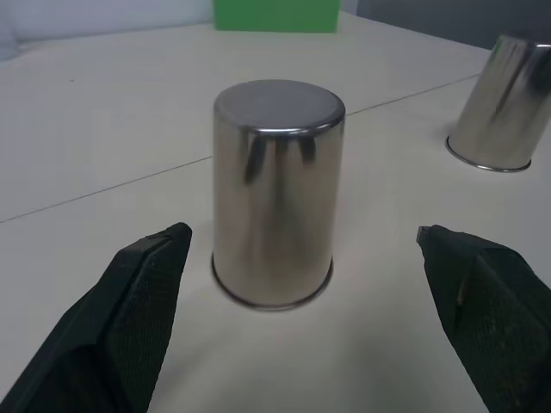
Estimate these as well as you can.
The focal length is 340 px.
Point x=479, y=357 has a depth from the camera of 2.8 inches.
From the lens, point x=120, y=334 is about 2.4 inches away.
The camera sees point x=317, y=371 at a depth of 5.0 inches.
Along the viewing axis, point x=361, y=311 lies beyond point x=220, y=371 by 0.9 inches.
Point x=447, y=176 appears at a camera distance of 9.3 inches.
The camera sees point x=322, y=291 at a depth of 6.2 inches.
